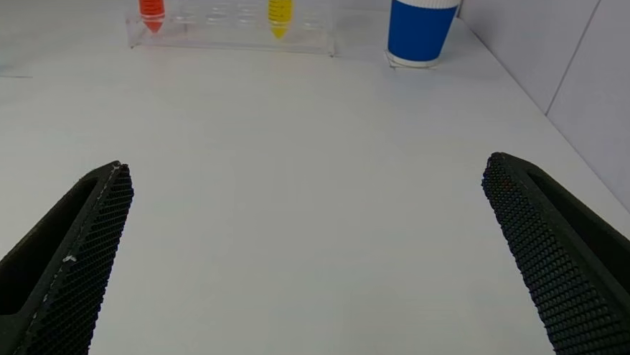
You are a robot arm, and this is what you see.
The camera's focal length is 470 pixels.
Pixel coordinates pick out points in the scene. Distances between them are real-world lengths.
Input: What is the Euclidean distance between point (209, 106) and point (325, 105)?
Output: around 109mm
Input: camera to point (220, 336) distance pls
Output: around 236mm
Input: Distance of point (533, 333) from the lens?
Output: around 260mm
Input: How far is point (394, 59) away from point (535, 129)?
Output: around 168mm
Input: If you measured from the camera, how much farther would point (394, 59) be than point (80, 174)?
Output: around 206mm
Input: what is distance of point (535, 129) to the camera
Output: around 447mm
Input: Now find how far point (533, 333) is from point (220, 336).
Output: around 168mm
